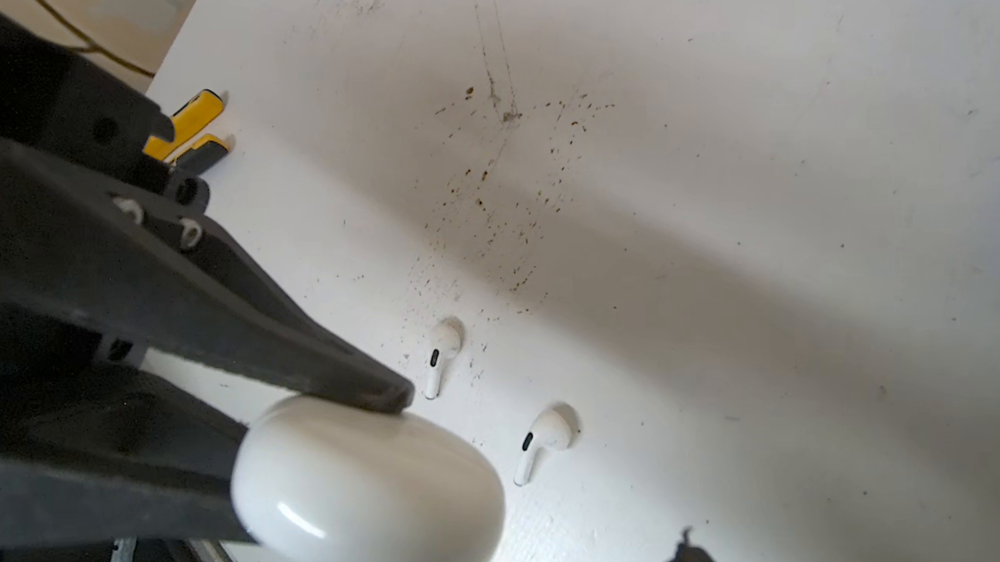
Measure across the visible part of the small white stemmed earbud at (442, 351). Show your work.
Actual size ≈ 3.6 cm
Endpoints: (431, 398), (451, 319)
Apparent size = √((451 - 431)² + (398 - 319)²) = 81 px
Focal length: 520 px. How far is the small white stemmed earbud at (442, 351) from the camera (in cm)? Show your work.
Distance from the camera = focal length × actual size / apparent size = 520 × 3.6 / 81 = 23.1 cm
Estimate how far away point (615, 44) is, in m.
0.256
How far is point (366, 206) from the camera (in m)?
0.297
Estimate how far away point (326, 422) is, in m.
0.089
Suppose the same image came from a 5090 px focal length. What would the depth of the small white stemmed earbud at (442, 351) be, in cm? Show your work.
Distance from the camera = focal length × actual size / apparent size = 5090 × 3.6 / 81 = 226.2 cm
